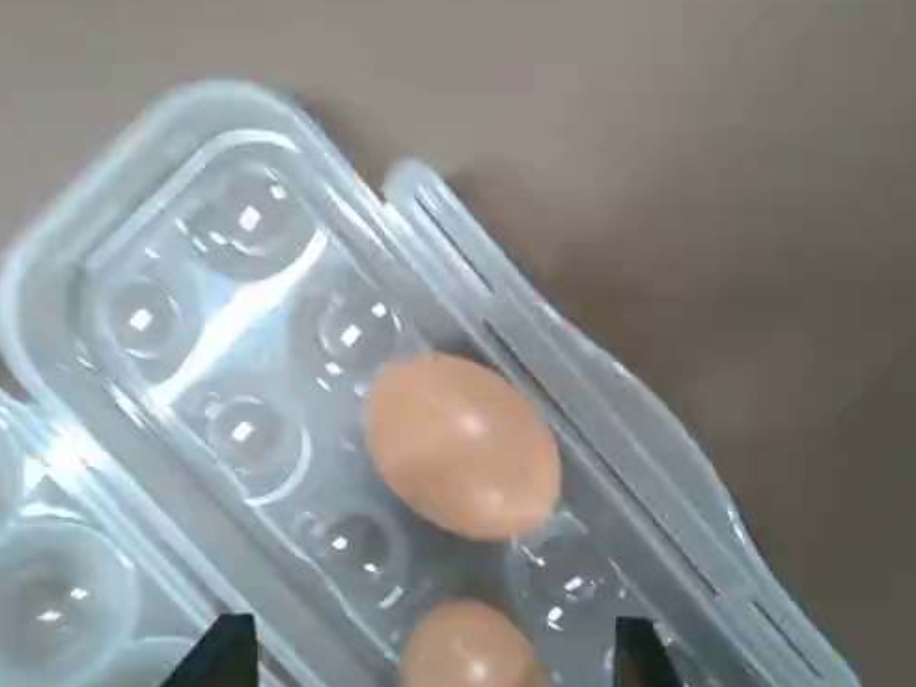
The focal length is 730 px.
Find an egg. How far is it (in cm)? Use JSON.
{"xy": [459, 443], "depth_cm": 18.3}
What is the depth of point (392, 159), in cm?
20.4
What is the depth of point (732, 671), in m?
0.223
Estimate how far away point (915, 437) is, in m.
0.212
